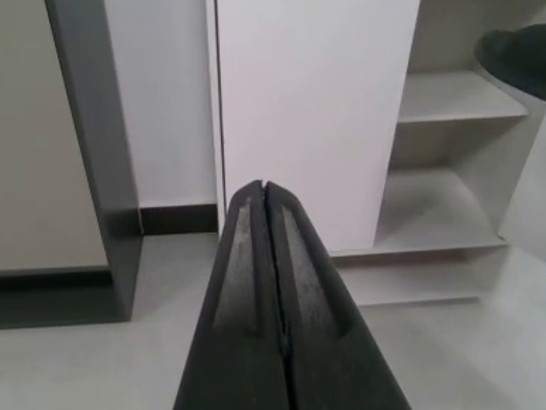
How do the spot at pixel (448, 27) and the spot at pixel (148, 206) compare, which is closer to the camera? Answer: the spot at pixel (448, 27)
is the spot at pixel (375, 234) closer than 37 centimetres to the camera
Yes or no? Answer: no
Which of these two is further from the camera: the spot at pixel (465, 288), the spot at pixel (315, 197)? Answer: the spot at pixel (465, 288)
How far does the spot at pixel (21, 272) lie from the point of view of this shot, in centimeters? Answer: 80.1 centimetres
